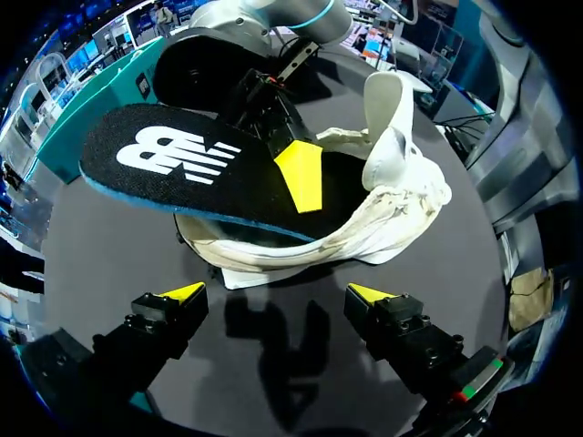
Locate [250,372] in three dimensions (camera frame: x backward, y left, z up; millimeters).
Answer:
(-143, 35, -153)

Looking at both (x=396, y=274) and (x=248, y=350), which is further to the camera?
(x=396, y=274)

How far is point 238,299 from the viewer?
0.174m

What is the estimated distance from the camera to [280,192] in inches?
3.98

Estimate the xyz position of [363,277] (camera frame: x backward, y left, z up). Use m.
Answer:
(-0.183, -0.081, -0.062)

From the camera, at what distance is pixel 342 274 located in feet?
0.606

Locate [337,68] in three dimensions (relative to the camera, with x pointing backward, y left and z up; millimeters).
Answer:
(-376, -135, 388)

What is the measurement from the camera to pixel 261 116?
12.0cm

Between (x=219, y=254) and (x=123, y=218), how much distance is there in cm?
21.7

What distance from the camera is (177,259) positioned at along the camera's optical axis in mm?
187

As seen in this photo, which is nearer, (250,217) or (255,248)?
(250,217)

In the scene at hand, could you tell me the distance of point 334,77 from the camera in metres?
0.348

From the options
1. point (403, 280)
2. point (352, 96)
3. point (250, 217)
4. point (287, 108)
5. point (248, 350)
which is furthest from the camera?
point (352, 96)

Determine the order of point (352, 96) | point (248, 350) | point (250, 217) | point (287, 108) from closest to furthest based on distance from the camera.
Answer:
point (250, 217)
point (287, 108)
point (248, 350)
point (352, 96)

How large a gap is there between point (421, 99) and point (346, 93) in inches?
78.30

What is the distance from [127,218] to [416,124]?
539 mm

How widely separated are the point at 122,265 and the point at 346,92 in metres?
0.486

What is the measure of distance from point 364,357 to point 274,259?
6.06 inches

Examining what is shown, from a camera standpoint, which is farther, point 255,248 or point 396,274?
point 396,274

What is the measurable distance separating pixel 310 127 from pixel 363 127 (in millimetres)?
92

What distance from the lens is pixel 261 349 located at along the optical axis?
154mm

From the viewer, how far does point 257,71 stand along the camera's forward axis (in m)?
0.107

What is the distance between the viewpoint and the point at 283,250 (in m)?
0.109
